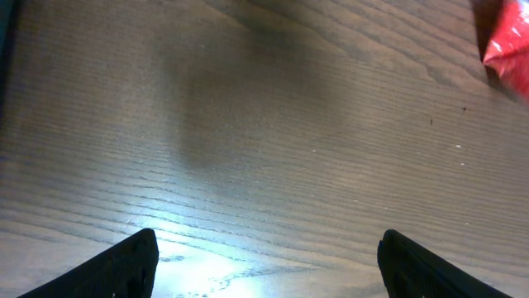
(1) How much reach is still needed along the approach axis to get level with the red snack packet, in millimeters? Roughly is fine. Just the number.
Solution: 201
(2) To point my fingers straight at the red snack packet, up or down in my image?
Solution: up
